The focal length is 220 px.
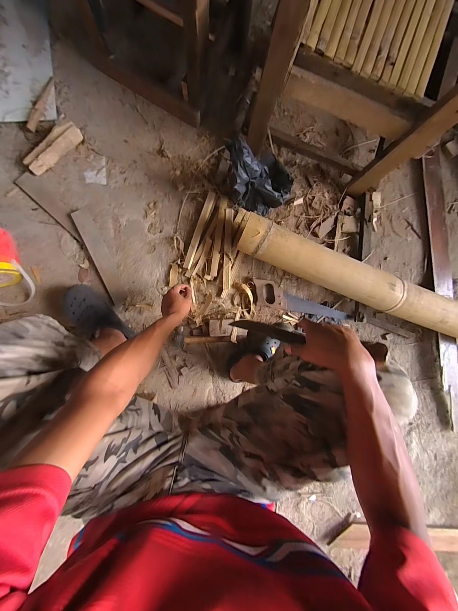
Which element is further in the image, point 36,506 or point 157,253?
point 157,253

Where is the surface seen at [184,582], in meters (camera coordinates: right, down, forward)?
(-0.040, 0.246, 0.194)

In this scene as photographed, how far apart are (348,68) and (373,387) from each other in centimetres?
67.3

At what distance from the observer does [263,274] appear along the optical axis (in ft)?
2.56

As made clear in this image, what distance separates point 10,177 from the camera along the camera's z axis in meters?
0.71

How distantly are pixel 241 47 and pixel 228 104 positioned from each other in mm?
154

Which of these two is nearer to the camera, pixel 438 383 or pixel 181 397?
pixel 181 397

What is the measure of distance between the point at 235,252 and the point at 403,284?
0.54 m

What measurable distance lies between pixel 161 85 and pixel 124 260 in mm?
678

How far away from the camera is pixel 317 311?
2.684ft

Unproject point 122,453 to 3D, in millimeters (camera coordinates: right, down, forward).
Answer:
(-185, 257, 378)

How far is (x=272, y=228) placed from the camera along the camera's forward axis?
0.64 metres

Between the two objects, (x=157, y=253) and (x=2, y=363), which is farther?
(x=157, y=253)

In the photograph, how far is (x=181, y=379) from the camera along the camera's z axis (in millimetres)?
772

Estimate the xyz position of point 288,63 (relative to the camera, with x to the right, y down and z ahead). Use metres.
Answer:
(0.129, -0.527, 0.475)

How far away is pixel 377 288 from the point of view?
67.7 cm

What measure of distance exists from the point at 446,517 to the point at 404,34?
1591mm

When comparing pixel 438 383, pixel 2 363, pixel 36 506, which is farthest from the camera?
pixel 438 383

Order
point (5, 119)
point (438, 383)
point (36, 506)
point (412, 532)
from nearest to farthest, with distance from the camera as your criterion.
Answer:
point (36, 506) < point (412, 532) < point (5, 119) < point (438, 383)

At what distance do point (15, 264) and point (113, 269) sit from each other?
25.3 cm

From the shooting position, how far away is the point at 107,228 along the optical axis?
0.73 metres

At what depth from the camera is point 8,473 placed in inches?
7.92

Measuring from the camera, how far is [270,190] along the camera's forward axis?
2.071 ft
